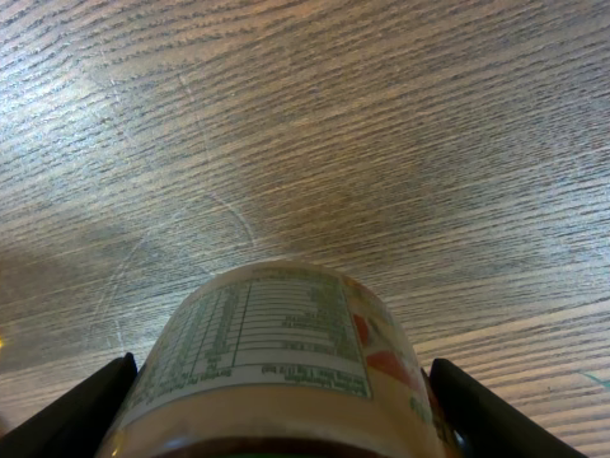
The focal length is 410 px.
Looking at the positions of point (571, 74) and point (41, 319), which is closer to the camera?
point (571, 74)

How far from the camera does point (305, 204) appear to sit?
135 millimetres

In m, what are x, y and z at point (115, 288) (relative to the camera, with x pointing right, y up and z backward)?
(-0.073, -0.023, -0.155)

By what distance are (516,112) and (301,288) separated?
0.084m

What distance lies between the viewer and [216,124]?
124mm

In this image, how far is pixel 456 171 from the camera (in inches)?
5.01

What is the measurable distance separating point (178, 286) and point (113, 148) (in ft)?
0.180

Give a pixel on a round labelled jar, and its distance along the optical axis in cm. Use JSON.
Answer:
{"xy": [286, 356], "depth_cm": 6.3}

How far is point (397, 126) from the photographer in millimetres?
122

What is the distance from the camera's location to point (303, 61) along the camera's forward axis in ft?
0.377

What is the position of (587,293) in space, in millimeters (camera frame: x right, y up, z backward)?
(96, -22, -144)

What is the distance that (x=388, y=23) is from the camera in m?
0.110

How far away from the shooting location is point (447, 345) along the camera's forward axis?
0.158m

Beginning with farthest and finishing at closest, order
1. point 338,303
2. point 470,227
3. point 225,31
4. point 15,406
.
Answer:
point 15,406
point 470,227
point 225,31
point 338,303

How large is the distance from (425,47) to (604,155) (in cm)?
6.2

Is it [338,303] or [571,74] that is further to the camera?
[571,74]

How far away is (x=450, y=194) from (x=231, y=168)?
0.069m

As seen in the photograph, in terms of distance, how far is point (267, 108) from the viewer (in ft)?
0.398
